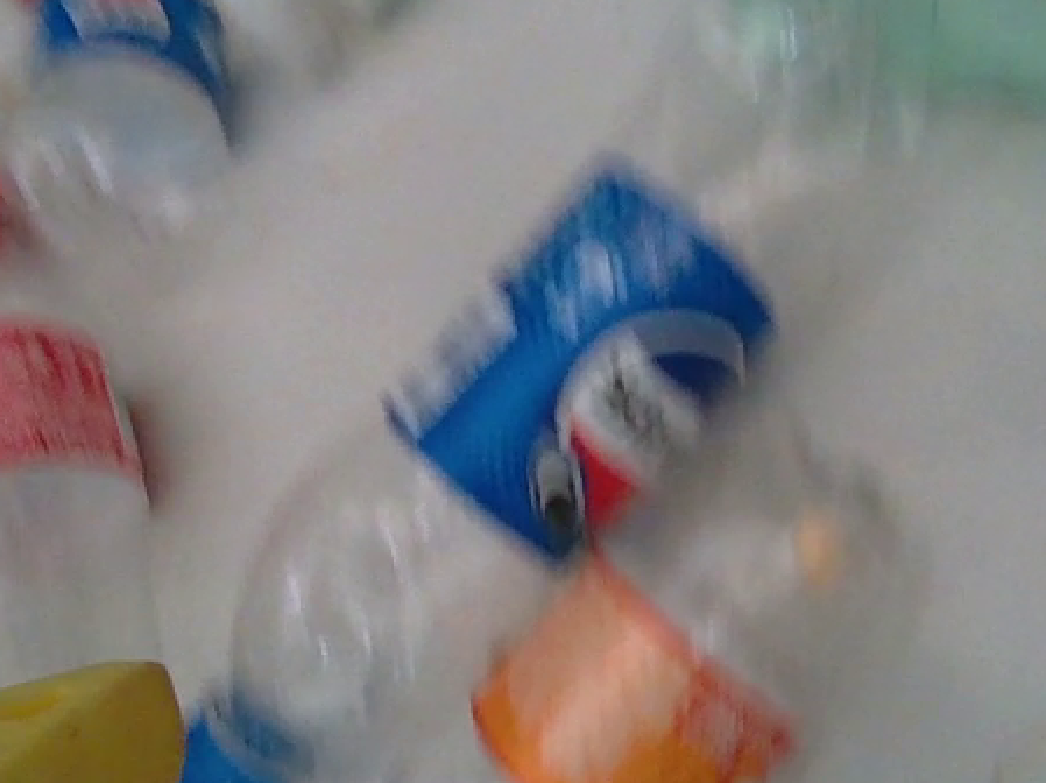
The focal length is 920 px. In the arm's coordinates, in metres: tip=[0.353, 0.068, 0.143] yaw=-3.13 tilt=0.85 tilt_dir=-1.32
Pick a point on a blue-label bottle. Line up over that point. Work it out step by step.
Blue-label bottle: at (555, 411)
Spot straight below the gripper: (742, 716)
Offset right in the picture ≈ -0.036 m
Offset up in the picture ≈ 0.060 m
Picture right, in the arm's axes = (cos(yaw), sin(yaw)) = (cos(-3.13), sin(-3.13)) = (-1.000, -0.012)
Picture up, in the arm's axes = (-sin(yaw), cos(yaw)) = (0.012, -1.000)
Move = offset right * picture right + offset up * picture up = -0.036 * (-1.000, -0.012) + 0.060 * (0.012, -1.000) = (0.037, -0.060) m
New position = tip + move = (0.353, 0.068) + (0.037, -0.060) = (0.390, 0.008) m
Distance to move = sqrt(0.037^2 + (-0.060)^2) = 0.070 m
Lined up before moving (within 0.02 m)? 0.070 >= 0.02, so no
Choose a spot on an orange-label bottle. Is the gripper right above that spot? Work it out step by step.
Orange-label bottle: at (623, 721)
Spot straight below the gripper: (742, 716)
Offset right in the picture ≈ -0.021 m
Offset up in the picture ≈ -0.001 m
Picture right, in the arm's axes = (cos(yaw), sin(yaw)) = (cos(-3.13), sin(-3.13)) = (-1.000, -0.012)
Picture up, in the arm's axes = (-sin(yaw), cos(yaw)) = (0.012, -1.000)
Move = offset right * picture right + offset up * picture up = -0.021 * (-1.000, -0.012) + (-0.001) * (0.012, -1.000) = (0.021, 0.001) m
New position = tip + move = (0.353, 0.068) + (0.021, 0.001) = (0.374, 0.069) m
Distance to move = sqrt(0.021^2 + 0.001^2) = 0.021 m
Lined up (within 0.02 m)? 0.021 >= 0.02, so no
